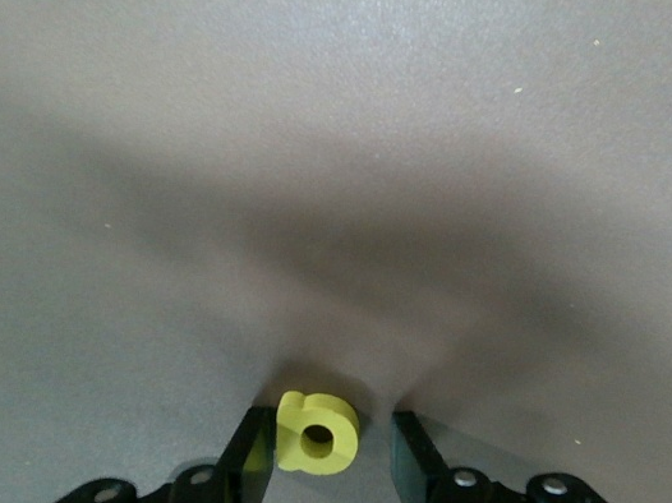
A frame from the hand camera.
Prompt: Find the distance between pixel (408, 249) and the camera.
A) 90mm B) 134mm C) 41mm D) 61mm
Response: B

Prompt: Give me the depth of pixel (155, 175).
A) 136mm B) 291mm
Response: A

Prompt: What distance is there between pixel (670, 397) and pixel (224, 375)?
A) 190mm B) 132mm
Response: B

Prompt: For this image, determine the depth of pixel (413, 351).
A) 89mm B) 228mm C) 143mm
Response: C

Prompt: How long would a straight line from pixel (408, 249) to pixel (413, 351) be?
A) 18mm B) 31mm
Response: B

Prompt: Depth reading at pixel (236, 355)?
A) 100mm B) 150mm C) 226mm D) 339mm
Response: B

